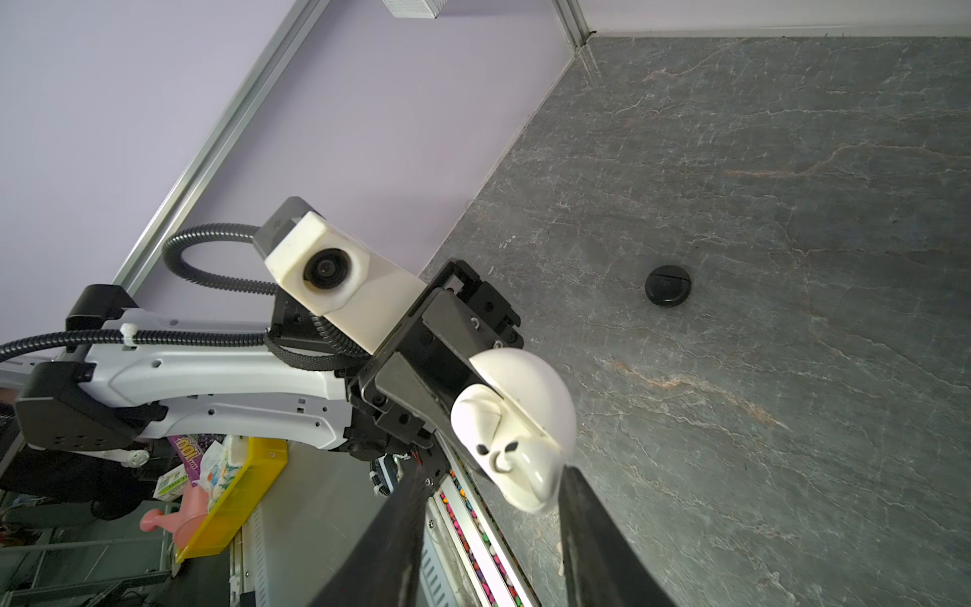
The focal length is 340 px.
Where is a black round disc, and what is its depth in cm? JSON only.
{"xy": [669, 281], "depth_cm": 40.2}
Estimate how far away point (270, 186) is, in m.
0.564
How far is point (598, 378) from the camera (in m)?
0.428
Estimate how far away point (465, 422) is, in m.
0.123
